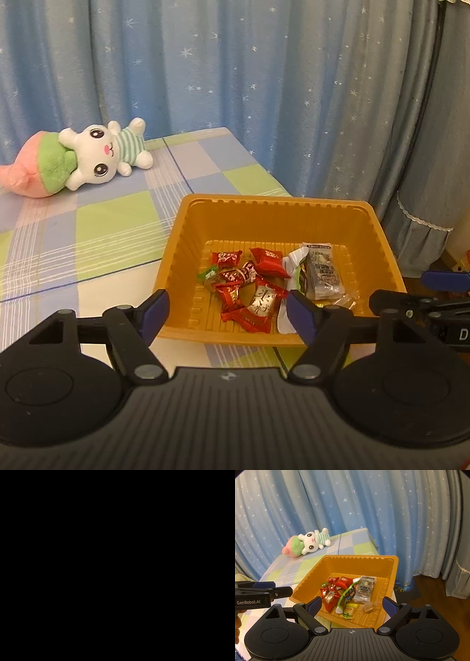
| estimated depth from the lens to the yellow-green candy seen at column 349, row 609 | 27 cm |
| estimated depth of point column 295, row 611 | 8 cm |
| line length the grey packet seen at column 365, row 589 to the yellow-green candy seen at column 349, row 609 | 7 cm |
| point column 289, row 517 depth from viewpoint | 71 cm |
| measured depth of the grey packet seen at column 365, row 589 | 29 cm |
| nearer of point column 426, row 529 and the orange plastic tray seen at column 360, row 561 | the orange plastic tray seen at column 360, row 561 |
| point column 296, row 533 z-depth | 82 cm |
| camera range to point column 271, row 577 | 58 cm |
